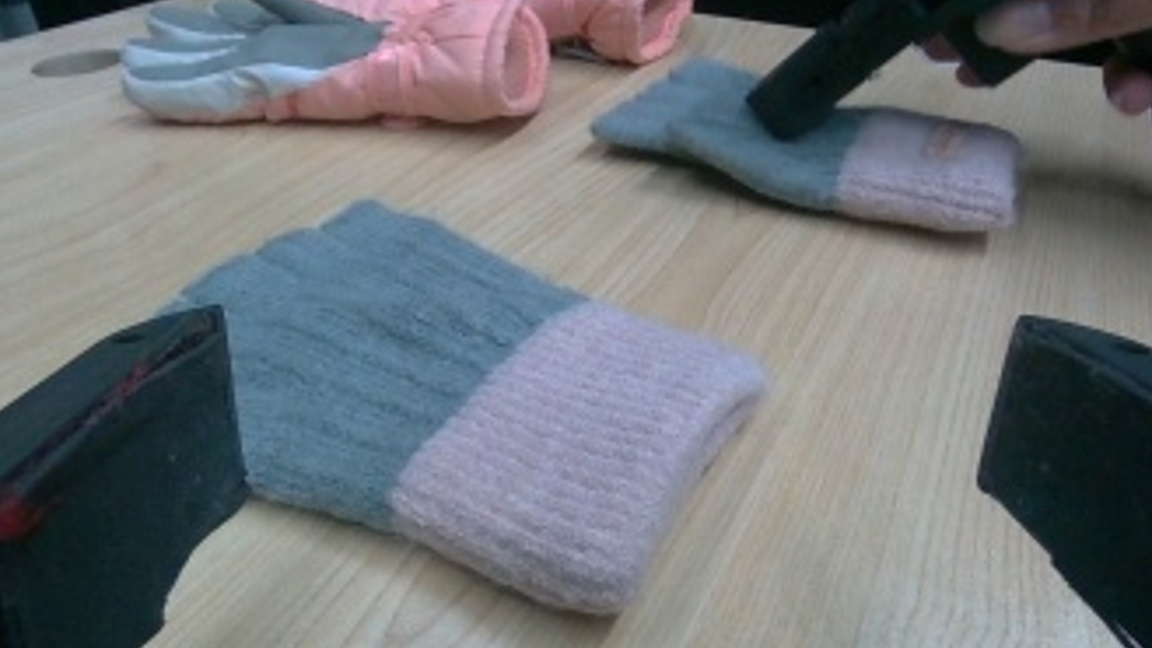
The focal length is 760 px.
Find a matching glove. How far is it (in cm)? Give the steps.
Position in the image: (901, 166)
Endpoints: (623, 102), (1012, 194)
Span in the image = √((1012 − 623)² + (194 − 102)²) = 400 px
Physical span ≈ 15.2 cm
Depth = focal length × physical span ÷ span in the image = 760 × 15.2 ÷ 400 = 28.9 cm
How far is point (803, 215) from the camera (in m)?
0.270
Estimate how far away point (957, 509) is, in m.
0.163
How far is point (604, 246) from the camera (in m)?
0.255
